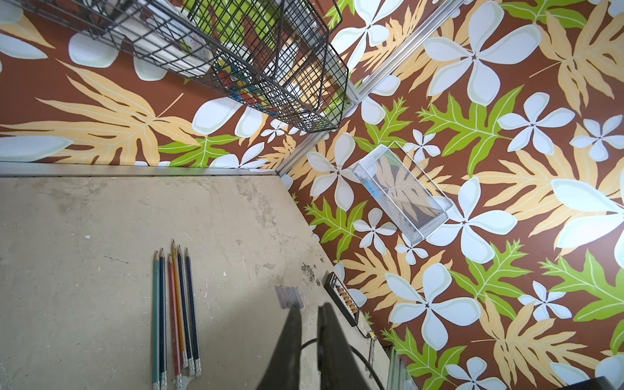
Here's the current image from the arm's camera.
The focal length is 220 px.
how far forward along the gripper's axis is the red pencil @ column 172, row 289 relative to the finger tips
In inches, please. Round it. 7 in
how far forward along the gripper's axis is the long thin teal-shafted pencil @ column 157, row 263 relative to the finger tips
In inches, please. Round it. 8 in
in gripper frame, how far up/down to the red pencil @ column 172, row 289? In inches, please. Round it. Down by 8 in
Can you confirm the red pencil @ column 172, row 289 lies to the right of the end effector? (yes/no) No
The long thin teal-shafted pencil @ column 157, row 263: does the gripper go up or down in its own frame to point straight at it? Down
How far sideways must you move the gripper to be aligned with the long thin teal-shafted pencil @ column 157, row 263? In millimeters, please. Left by 245 mm
